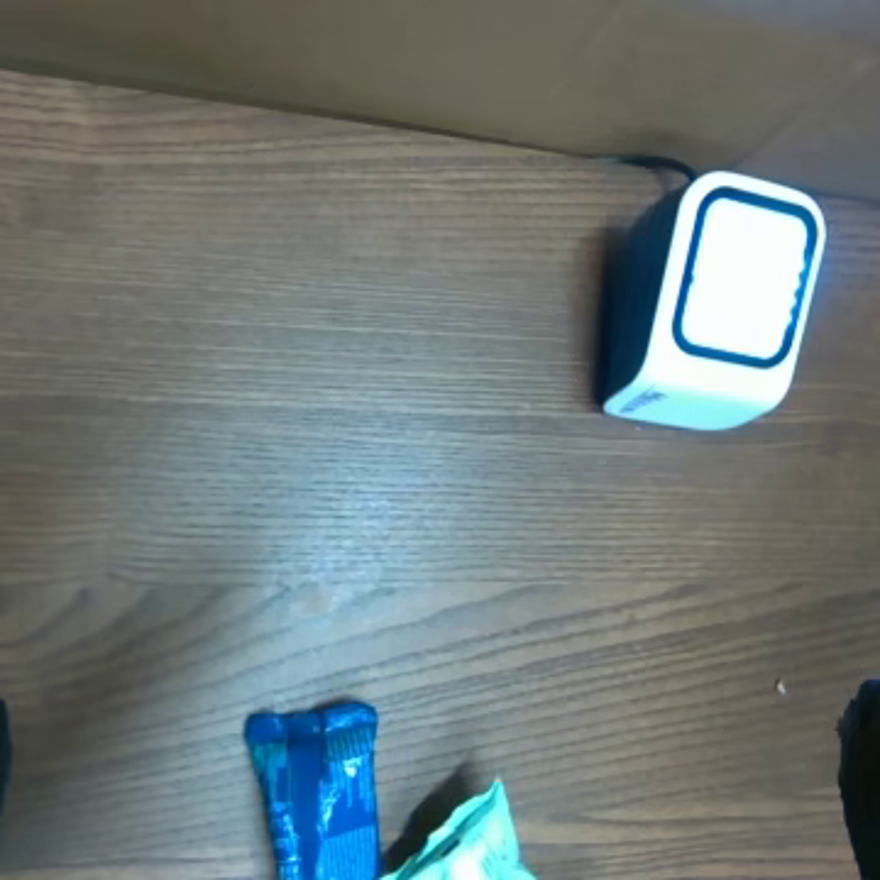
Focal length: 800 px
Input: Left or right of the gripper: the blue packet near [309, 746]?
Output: For the blue packet near [309, 746], it's left.
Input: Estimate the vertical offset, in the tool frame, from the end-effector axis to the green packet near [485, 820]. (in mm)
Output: Target offset 248 mm down.
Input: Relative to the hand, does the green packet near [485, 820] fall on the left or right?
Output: Easy: right.
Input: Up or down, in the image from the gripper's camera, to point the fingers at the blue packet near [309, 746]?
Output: Down, in its own frame.
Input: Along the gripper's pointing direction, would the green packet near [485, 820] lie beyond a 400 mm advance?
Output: No.
